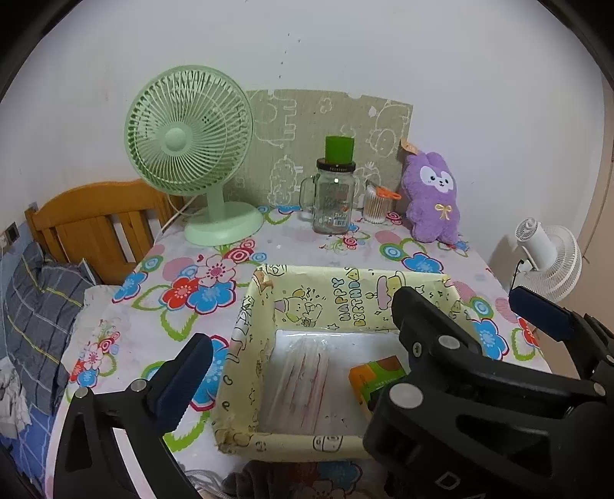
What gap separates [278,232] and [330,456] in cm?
41.1

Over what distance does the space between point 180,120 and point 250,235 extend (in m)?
0.25

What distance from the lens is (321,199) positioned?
41.8 centimetres

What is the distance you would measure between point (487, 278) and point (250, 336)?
0.45 m

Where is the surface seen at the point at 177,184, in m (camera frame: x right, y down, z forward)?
(-0.206, -0.132, 0.311)

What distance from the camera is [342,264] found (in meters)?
0.39

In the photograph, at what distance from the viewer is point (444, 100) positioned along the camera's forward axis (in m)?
0.39

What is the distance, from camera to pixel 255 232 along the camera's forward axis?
45.8 cm

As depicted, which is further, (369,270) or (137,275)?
(137,275)

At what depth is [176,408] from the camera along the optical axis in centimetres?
6.8

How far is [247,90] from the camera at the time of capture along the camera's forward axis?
0.39m

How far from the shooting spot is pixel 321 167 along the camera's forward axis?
1.270 feet

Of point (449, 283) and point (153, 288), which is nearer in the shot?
point (449, 283)

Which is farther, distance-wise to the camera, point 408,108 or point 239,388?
point 408,108

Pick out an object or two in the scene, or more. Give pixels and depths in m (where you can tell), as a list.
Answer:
- pale yellow open box [269, 307]: 0.224 m
- purple plush rabbit [433, 200]: 0.428 m
- glass jar mug [333, 200]
- wooden headboard [96, 227]
- green desk fan [190, 154]: 0.275 m

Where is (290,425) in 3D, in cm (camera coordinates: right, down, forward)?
(-1.7, 14.3, 18.1)

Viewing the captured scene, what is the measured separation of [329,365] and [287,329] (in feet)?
0.20

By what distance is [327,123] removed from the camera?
1.471 feet
